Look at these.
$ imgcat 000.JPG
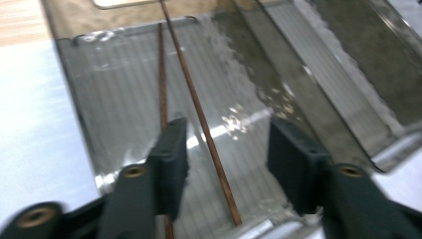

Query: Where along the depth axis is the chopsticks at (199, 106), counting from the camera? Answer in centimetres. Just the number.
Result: 22.5
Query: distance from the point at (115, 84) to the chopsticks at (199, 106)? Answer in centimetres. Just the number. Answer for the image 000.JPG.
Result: 9.1
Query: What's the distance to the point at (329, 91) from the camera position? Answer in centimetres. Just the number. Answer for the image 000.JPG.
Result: 29.0
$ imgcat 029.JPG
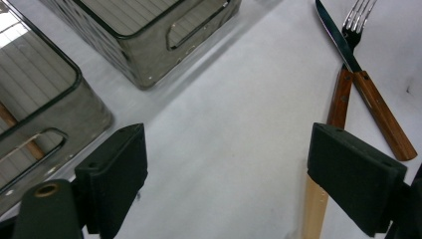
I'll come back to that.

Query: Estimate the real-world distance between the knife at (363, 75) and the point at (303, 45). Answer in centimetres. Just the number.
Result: 6.9
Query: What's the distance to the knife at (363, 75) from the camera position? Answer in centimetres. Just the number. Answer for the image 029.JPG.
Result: 22.6
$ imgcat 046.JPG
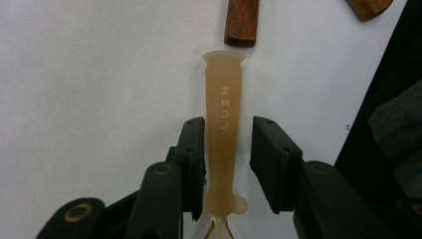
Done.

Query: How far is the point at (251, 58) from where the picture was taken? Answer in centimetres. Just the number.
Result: 11.9
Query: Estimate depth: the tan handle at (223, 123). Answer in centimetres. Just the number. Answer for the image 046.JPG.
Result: 9.9
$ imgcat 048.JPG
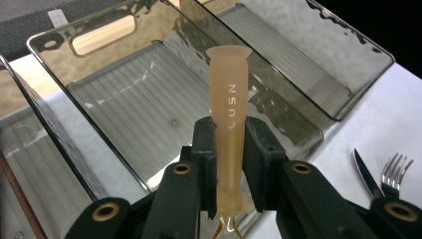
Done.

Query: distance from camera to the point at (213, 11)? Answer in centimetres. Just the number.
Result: 37.2
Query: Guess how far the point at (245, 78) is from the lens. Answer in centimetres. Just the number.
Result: 8.3
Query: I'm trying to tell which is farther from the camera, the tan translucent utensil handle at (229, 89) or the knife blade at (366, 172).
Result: knife blade
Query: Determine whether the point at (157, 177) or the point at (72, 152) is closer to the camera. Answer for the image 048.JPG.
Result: point at (72, 152)
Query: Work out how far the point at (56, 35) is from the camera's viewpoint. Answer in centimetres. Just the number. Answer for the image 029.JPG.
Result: 21.3
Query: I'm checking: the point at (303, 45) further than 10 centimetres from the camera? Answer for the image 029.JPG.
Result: Yes
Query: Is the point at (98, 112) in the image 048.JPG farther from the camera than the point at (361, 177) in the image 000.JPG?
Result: Yes
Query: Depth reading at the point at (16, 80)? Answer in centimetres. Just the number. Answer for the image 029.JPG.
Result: 19.2
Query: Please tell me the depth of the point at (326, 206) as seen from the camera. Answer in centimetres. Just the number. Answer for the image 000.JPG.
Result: 7.0
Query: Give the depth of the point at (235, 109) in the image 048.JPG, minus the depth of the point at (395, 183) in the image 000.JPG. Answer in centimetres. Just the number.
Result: -17.5
